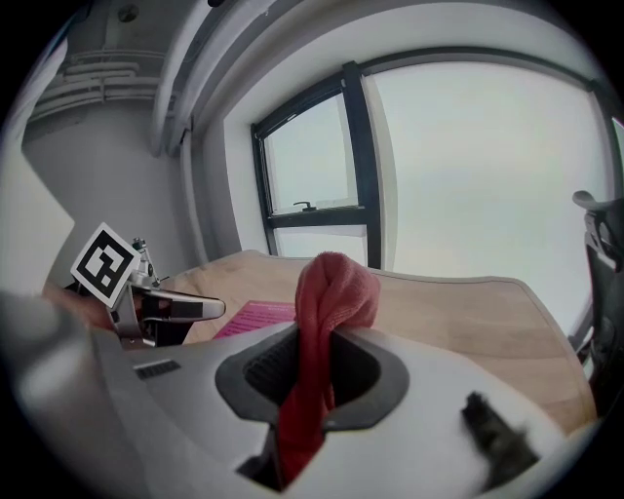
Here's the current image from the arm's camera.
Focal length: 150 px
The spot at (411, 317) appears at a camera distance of 9.5 inches.
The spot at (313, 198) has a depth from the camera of 39.8 inches.
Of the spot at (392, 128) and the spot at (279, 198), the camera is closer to the spot at (392, 128).
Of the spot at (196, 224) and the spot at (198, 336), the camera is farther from the spot at (196, 224).
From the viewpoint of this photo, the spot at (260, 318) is 8.0 inches away.
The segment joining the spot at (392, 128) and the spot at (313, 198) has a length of 25.6 inches.
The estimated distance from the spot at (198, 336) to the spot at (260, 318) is 7.6 inches.
